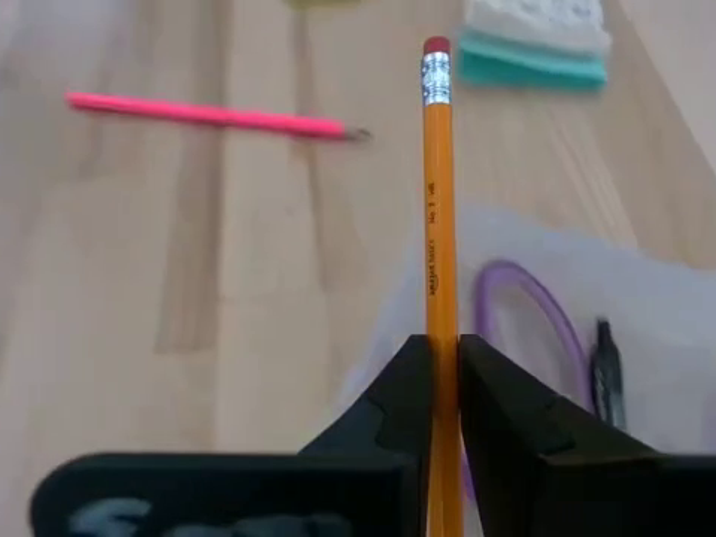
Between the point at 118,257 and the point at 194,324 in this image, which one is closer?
the point at 194,324

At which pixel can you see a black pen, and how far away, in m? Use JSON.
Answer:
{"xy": [604, 378], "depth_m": 0.176}

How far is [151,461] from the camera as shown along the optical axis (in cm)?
3.6

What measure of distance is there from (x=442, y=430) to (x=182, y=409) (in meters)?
0.14

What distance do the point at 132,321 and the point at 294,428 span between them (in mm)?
89

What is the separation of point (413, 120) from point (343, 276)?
0.10 meters

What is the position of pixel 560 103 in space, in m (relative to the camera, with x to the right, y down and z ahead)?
(0.107, -0.087, 0.246)

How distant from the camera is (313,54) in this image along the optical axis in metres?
0.28

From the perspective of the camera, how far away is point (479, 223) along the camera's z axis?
0.724 feet

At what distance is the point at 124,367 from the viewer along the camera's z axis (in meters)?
0.21

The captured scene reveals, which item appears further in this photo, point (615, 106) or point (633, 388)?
point (615, 106)

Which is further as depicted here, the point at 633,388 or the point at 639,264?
the point at 639,264

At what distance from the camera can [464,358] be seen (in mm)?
91

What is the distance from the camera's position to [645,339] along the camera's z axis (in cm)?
18.7

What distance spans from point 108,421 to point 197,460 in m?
0.19

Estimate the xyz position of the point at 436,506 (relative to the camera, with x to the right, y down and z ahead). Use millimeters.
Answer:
(16, 49, 97)

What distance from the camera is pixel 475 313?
0.20 metres

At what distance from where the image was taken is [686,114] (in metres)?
0.23
